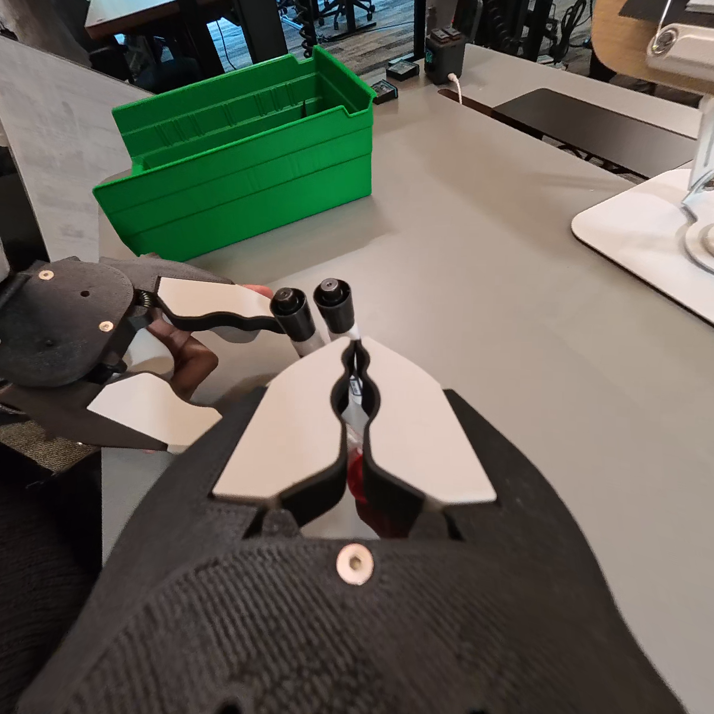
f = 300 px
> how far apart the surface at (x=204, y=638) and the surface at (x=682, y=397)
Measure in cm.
29.3
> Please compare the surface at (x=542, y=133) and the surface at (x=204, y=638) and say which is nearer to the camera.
surface at (x=204, y=638)
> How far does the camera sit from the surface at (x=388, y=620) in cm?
4.4
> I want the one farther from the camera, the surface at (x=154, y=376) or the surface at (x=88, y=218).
surface at (x=88, y=218)
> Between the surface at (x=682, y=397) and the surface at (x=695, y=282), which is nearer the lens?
surface at (x=682, y=397)
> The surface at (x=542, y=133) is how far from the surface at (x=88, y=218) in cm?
82.2
